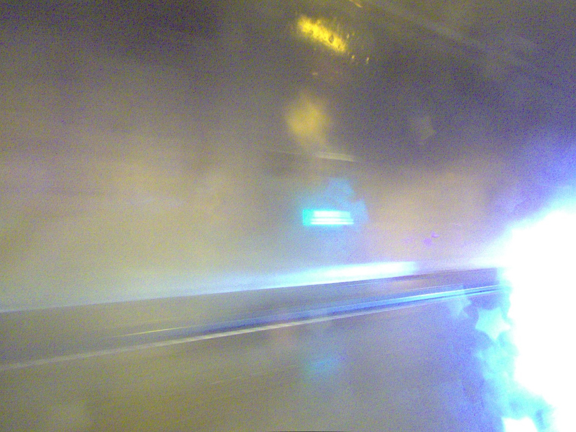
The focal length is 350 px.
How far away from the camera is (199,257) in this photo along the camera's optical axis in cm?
619

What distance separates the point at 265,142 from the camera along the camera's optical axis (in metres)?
6.74

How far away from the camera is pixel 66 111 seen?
530cm

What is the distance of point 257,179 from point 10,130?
3614 millimetres

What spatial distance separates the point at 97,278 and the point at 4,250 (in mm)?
1165

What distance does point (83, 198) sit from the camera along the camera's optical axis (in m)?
5.48

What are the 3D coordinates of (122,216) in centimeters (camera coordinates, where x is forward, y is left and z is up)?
(570, 256, 0)

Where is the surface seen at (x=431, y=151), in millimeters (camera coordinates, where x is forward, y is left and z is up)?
(8791, -3652, 1588)

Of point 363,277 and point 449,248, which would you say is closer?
point 363,277

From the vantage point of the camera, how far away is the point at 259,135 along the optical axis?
21.9 feet

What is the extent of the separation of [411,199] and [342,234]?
2197mm

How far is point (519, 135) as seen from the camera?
33.7 ft

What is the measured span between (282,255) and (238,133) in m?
2.33

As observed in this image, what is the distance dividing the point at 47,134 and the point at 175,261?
251cm

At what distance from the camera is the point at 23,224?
17.0 feet

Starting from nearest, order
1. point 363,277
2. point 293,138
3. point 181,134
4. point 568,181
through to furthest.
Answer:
point 181,134
point 293,138
point 363,277
point 568,181

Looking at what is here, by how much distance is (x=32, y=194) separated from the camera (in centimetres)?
521

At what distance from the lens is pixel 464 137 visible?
30.2ft

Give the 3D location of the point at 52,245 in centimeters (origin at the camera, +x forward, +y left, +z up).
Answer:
(526, 333, -41)

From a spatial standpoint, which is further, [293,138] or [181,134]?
[293,138]

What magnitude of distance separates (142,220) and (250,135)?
2330mm

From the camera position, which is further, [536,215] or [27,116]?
[536,215]

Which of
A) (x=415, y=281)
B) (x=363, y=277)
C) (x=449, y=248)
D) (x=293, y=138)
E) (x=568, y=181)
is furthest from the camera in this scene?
(x=568, y=181)
